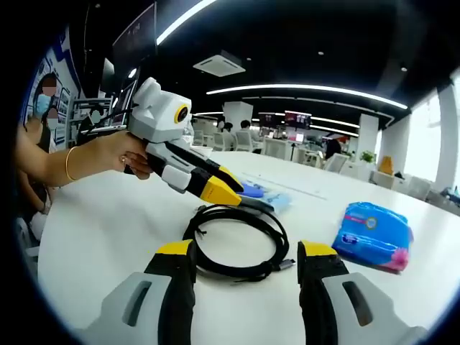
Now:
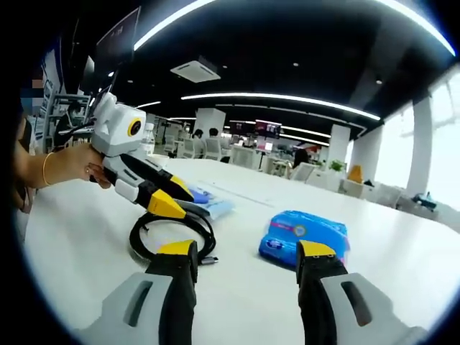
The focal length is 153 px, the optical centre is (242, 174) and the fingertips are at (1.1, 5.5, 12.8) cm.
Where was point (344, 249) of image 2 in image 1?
[408, 239]
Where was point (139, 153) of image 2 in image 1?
[182, 142]
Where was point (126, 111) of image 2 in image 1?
[173, 96]
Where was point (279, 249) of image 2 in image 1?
[354, 244]
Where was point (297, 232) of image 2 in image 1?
[369, 224]
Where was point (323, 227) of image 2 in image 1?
[392, 218]
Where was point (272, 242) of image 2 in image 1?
[347, 237]
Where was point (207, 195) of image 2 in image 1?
[259, 188]
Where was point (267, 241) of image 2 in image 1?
[343, 236]
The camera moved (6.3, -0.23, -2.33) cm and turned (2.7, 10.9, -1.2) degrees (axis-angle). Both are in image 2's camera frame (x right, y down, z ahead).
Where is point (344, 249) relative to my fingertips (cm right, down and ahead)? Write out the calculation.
Same point in image 1: (408, 239)
Lens distortion: too large to triangulate
Estimated depth ≈ 14.8 cm
Right of the camera ≈ 13.4 cm
Down from the camera ≈ 9.7 cm
Offset = (right, down, depth) - fingertips = (13.4, 9.7, 14.8) - (1.1, 5.5, 12.8) = (12.3, 4.2, 2.0) cm
If I closed now, would that point be between the fingertips? no
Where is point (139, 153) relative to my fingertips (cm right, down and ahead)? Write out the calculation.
Same point in image 1: (182, 142)
Lens distortion: too large to triangulate
Estimated depth ≈ 20.3 cm
Right of the camera ≈ -16.5 cm
Down from the camera ≈ -3.4 cm
Offset = (right, down, depth) - fingertips = (-16.5, -3.4, 20.3) - (1.1, 5.5, 12.8) = (-17.6, -8.9, 7.5) cm
If I closed now, would that point be between the fingertips? no
